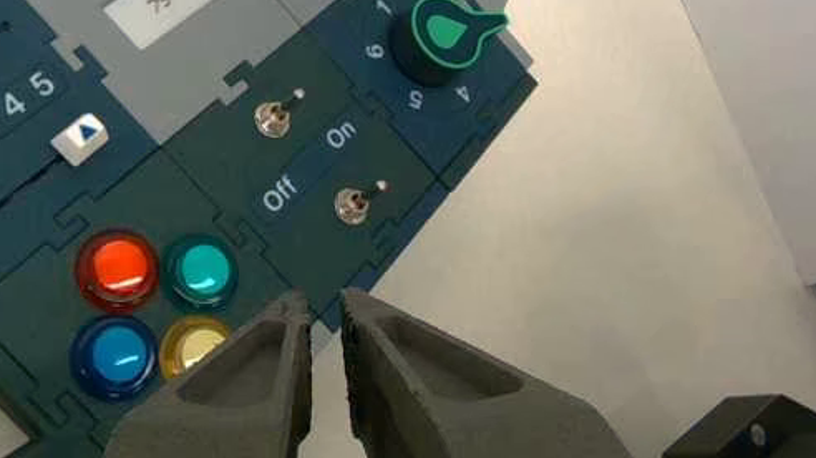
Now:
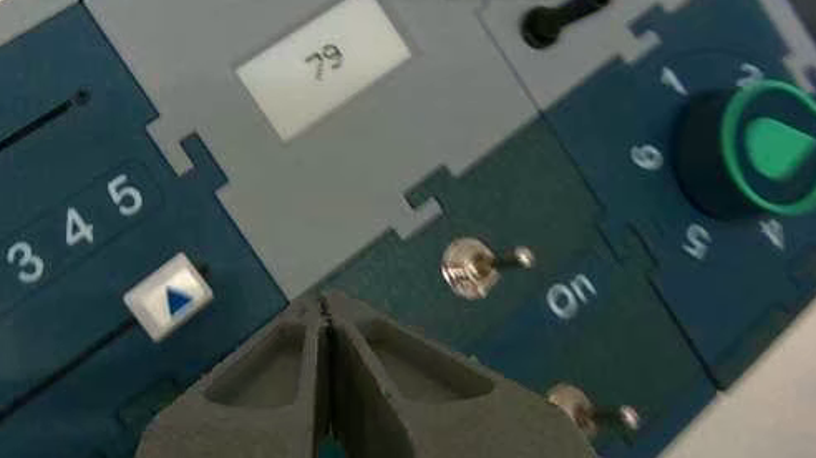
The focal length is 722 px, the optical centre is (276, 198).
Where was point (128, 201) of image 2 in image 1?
[44, 87]
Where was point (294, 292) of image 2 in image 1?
[161, 142]
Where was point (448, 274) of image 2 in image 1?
[260, 125]
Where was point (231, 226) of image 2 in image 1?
[114, 100]
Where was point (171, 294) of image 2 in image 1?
[82, 128]
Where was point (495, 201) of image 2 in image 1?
[281, 80]
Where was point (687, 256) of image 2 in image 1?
[411, 109]
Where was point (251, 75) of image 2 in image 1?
[113, 12]
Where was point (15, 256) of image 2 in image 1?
out of view
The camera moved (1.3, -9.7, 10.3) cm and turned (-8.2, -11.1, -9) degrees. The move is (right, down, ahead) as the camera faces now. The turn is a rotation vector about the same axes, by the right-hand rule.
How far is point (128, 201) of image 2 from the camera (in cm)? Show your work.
In image 1: (44, 87)
Lens distortion: small
Corrected for the turn = (44, 87) rotated by (8.2, 11.1, 9) degrees = (213, -39)
Shift in y = -39 - 201 = -240 px
Pixels from centre = -39 - 198 = -237 px
Depth = (focal length * move down - pixels from centre * move ahead) / shift = (722 * (-9.7) - (-237) * 10.3) / (-240) = (-7003.4 - (-2441.1)) / (-240) = -4562.3 / (-240) = 19.0 cm
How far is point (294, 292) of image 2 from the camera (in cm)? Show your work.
In image 1: (161, 142)
Lens distortion: small
Corrected for the turn = (161, 142) rotated by (8.2, 11.1, 9) degrees = (319, 31)
Shift in y = 31 - 292 = -261 px
Pixels from centre = 31 - 198 = -167 px
Depth = (focal length * move down - pixels from centre * move ahead) / shift = (722 * (-9.7) - (-167) * 10.3) / (-261) = (-7003.4 - (-1720.1)) / (-261) = -5283.3 / (-261) = 20.2 cm
